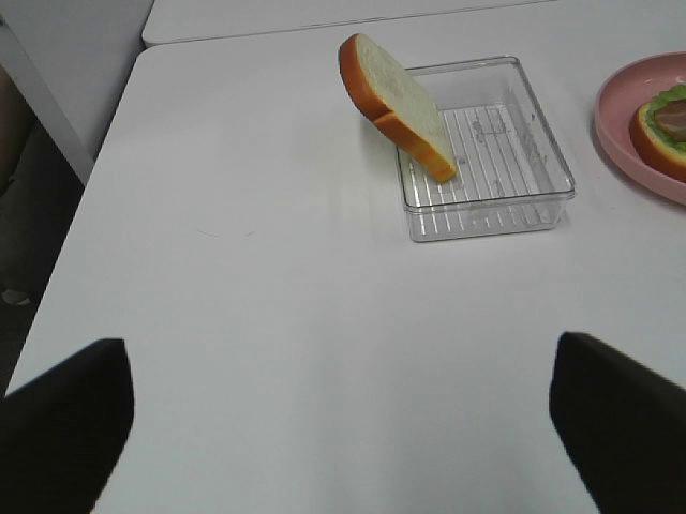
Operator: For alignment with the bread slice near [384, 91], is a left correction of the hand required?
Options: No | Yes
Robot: No
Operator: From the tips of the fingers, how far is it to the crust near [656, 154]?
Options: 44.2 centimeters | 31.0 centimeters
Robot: 44.2 centimeters
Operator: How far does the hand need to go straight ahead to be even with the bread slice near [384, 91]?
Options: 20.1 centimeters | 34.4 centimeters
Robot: 34.4 centimeters
